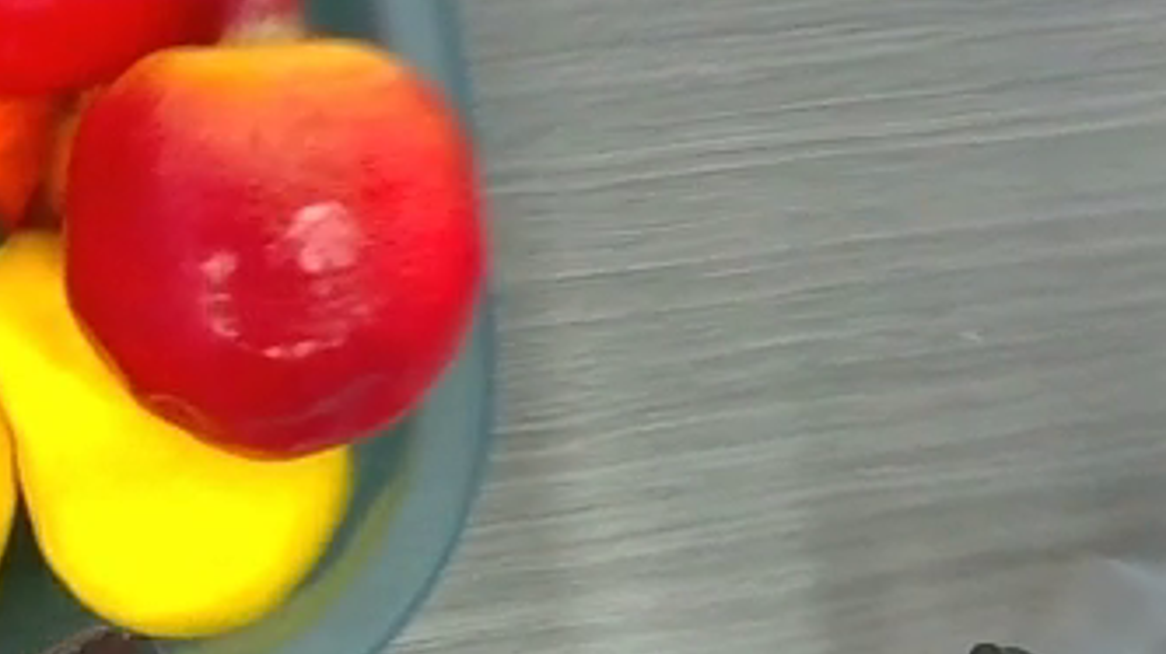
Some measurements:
[INFO] the red fruit at (278,253) width, estimated (meters): 0.07
